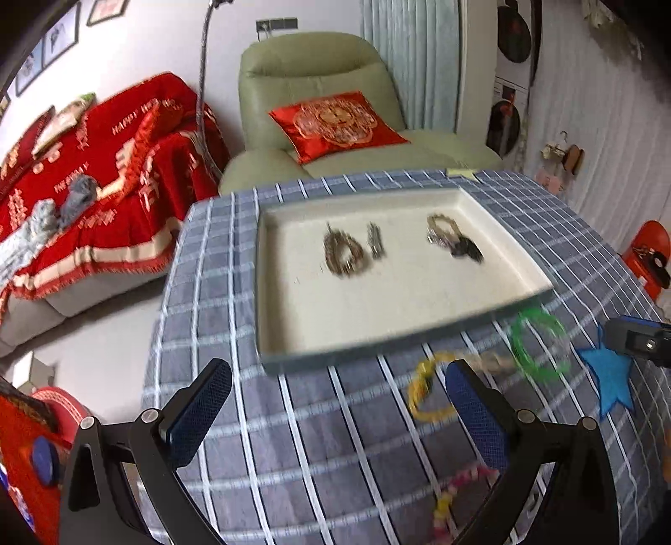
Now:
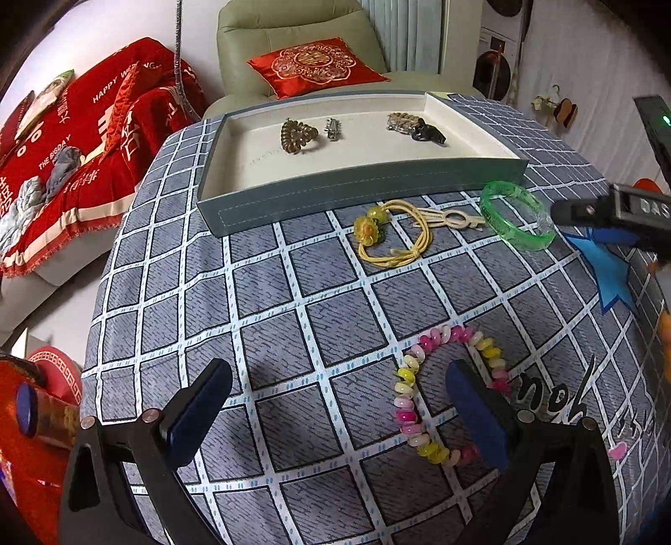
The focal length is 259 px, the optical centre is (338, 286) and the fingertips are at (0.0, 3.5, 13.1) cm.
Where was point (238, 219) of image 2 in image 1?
[295, 364]
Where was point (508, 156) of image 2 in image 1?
[542, 281]
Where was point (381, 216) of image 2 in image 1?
[429, 372]
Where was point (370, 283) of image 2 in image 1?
[418, 436]
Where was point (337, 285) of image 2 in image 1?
[392, 437]
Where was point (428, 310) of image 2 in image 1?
[463, 457]
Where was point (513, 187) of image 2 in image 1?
[540, 311]
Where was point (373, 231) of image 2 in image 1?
[423, 389]
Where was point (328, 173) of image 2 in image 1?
[385, 341]
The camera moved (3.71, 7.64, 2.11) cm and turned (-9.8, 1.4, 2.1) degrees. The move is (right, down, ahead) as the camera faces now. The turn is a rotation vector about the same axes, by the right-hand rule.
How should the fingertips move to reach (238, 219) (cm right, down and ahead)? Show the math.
In image 1: (295, 364)
Lens distortion: too large to triangulate
Depth by eye ≈ 16.7 cm
Right of the camera ≈ -7.0 cm
Down from the camera ≈ -4.7 cm
From the fingertips = (right, down, depth) − fingertips = (-7.0, -4.7, 16.7) − (0.0, 3.5, 13.1) = (-7.0, -8.2, 3.6) cm
Would the fingertips close on that exact spot? no
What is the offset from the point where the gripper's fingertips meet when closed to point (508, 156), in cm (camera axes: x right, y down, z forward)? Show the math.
In image 1: (542, 281)
Lens distortion: too large to triangulate
Depth by eye ≈ 20.0 cm
Right of the camera ≈ 17.6 cm
Down from the camera ≈ -13.5 cm
From the fingertips = (right, down, depth) − fingertips = (17.6, -13.5, 20.0) − (0.0, 3.5, 13.1) = (17.6, -17.0, 6.9) cm
Would the fingertips close on that exact spot? no
